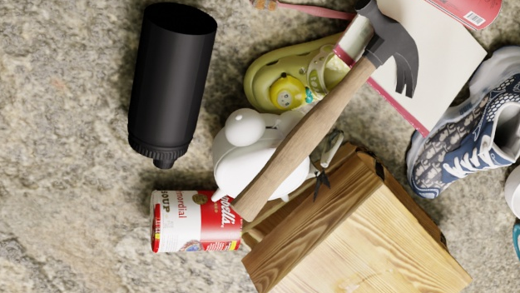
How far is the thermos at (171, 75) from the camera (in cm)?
94.3
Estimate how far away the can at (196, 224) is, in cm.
106.9
